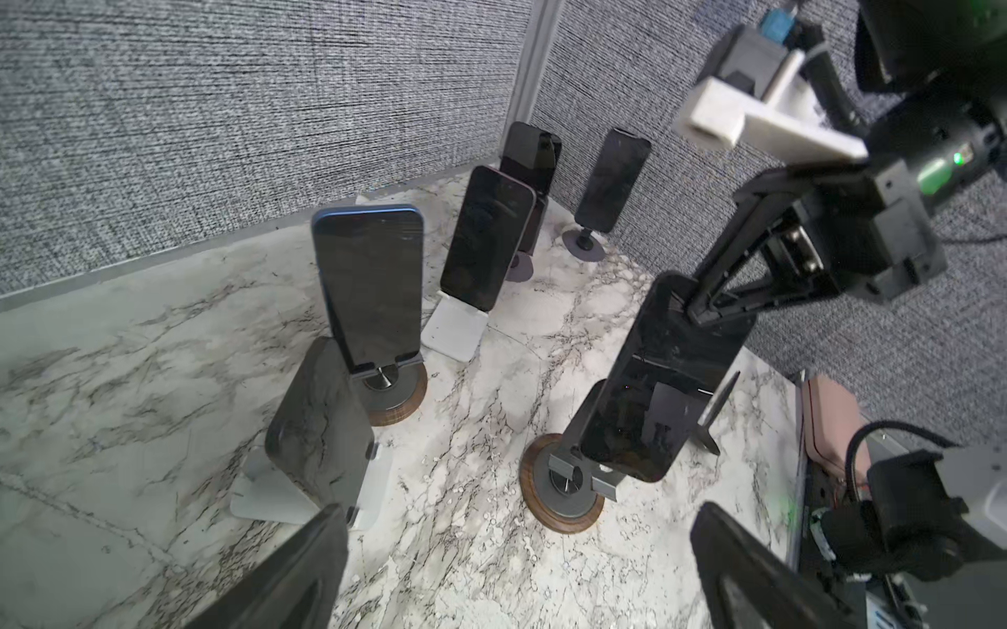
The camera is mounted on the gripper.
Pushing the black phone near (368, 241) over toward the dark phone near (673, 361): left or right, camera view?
right
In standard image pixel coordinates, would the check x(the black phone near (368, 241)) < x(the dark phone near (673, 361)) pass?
yes
